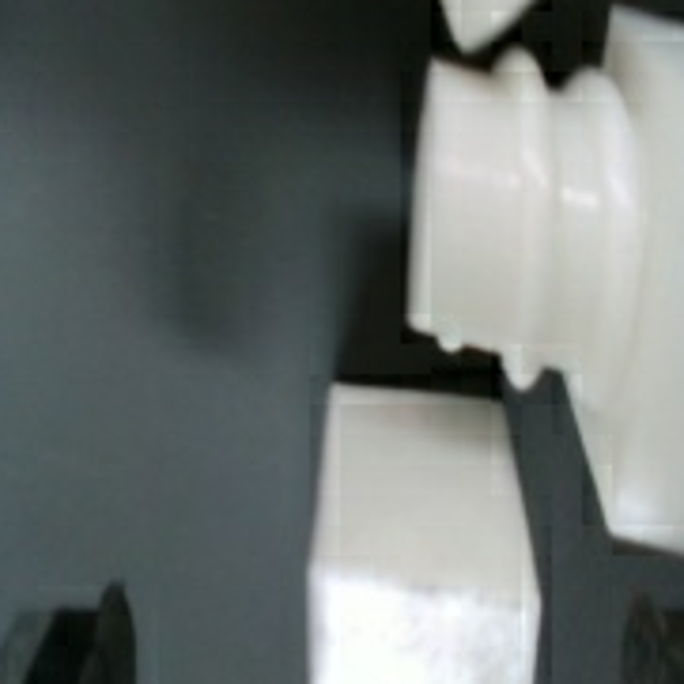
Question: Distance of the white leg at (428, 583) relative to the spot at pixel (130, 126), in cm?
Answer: It comes to 6.2 centimetres.

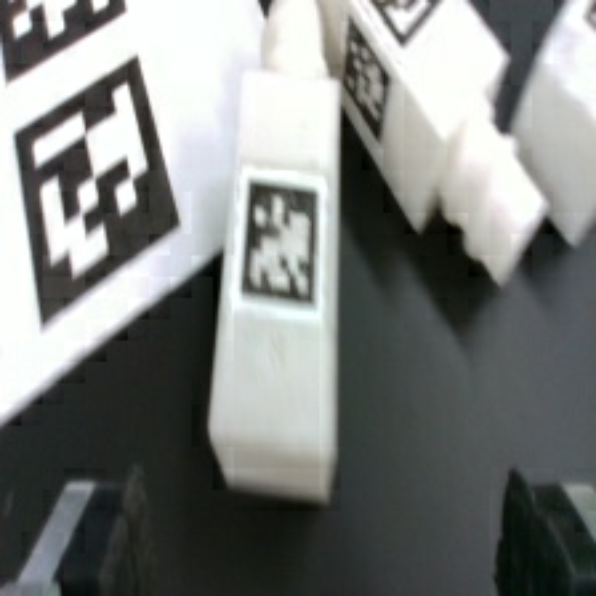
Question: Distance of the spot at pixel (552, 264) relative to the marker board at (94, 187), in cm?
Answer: It comes to 16.1 centimetres.

